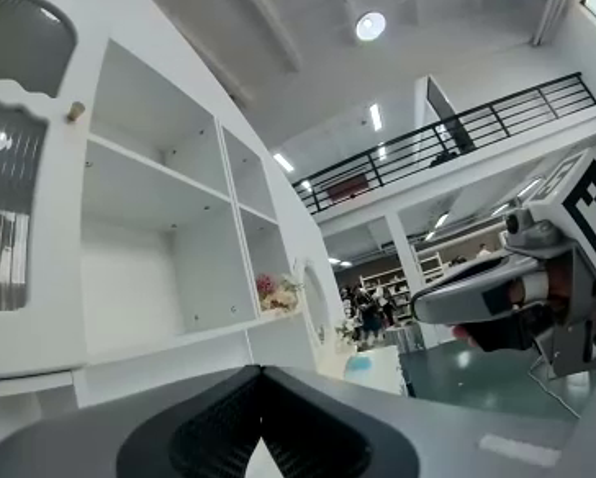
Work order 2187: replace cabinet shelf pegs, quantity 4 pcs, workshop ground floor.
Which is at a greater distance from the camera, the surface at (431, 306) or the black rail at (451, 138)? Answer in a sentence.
The black rail at (451, 138) lies farther out.

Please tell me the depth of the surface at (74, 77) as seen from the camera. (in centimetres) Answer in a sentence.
The surface at (74, 77) sits about 25.3 cm away.

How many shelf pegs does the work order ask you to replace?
4 pcs

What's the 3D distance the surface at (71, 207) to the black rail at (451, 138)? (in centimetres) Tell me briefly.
Best guess: 554.2 cm.

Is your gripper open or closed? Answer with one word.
Closed

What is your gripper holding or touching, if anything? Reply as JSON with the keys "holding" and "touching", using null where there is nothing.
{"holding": null, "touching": null}

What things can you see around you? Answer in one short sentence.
I can see a white cabinet with empty shelves, some flowers, a balcony with a black railing, ceiling lights and another grey gripper-like device.

